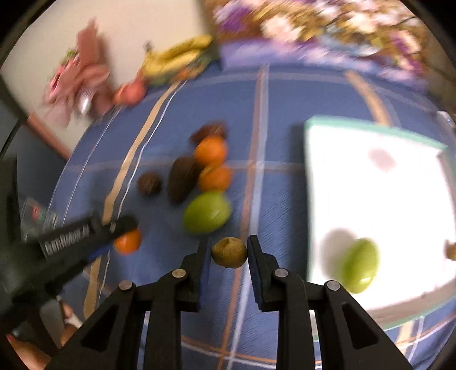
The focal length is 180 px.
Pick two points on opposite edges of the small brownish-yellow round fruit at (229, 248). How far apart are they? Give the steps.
True size ≈ 2.3 cm
Edge pixels: (229, 236), (229, 268)
Size in the image = 268 - 236 = 32 px
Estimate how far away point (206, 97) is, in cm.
30.2
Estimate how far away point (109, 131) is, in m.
0.39
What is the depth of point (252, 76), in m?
0.30
